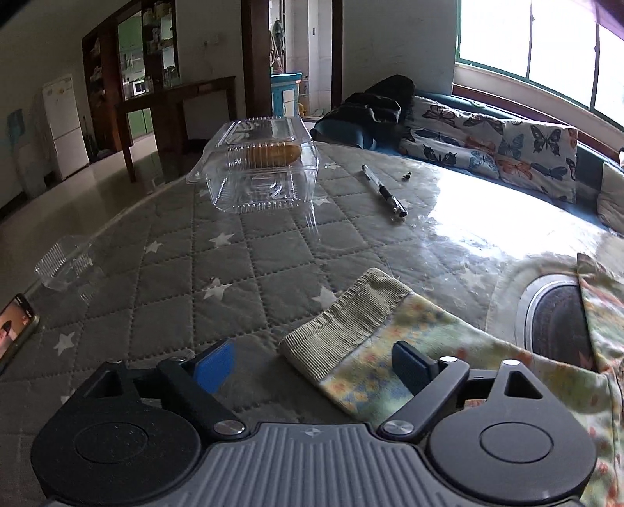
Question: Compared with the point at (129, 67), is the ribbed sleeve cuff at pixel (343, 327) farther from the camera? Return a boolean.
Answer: false

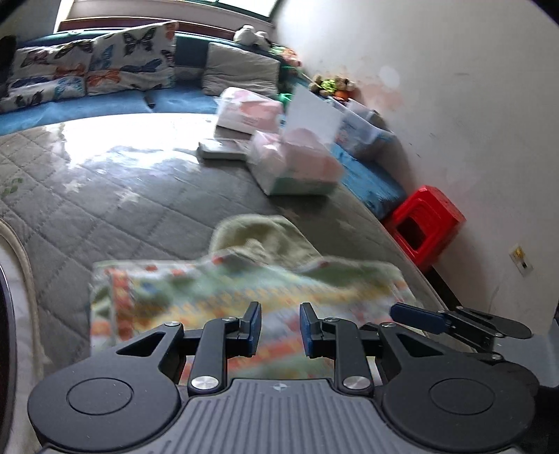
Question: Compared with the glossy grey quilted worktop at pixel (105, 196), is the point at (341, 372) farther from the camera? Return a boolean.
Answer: false

